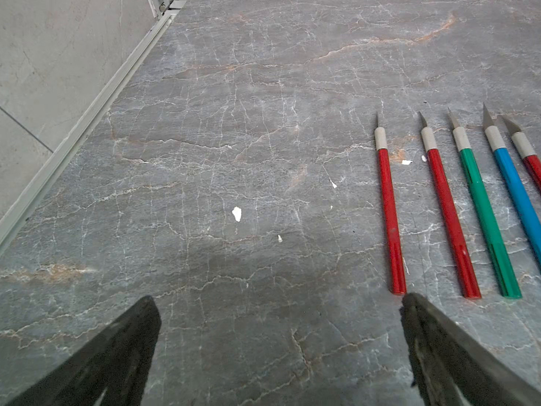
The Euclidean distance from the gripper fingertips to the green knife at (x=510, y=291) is 5.1 inches.
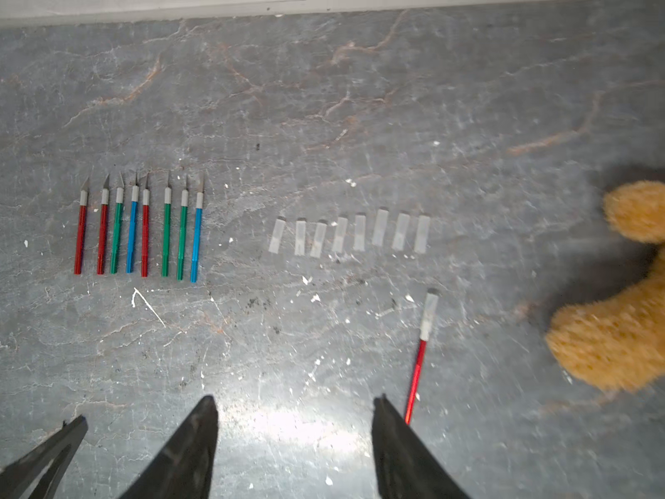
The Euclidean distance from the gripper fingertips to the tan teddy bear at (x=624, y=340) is 12.2 inches.
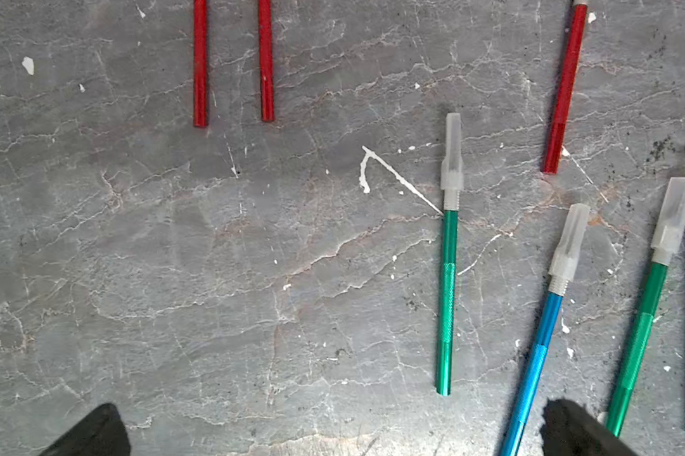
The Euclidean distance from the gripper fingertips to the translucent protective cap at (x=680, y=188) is 9.7 inches.
